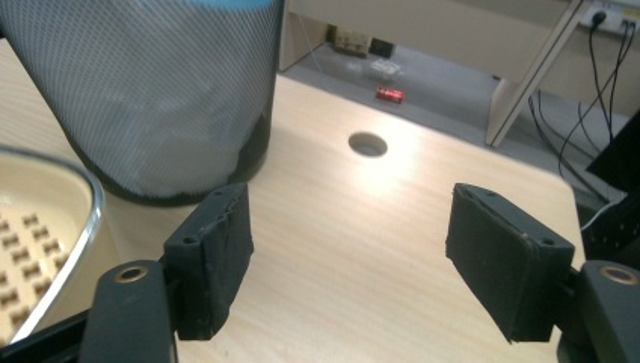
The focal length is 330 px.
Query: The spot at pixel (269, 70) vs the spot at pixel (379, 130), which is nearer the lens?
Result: The spot at pixel (269, 70).
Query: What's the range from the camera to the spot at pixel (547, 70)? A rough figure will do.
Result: 1.25 m.
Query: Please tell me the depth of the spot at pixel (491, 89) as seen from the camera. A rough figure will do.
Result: 1.86 m.
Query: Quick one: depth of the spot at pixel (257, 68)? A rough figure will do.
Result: 0.26 m.
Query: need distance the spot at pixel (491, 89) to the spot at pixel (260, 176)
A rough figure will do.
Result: 1.91 m.
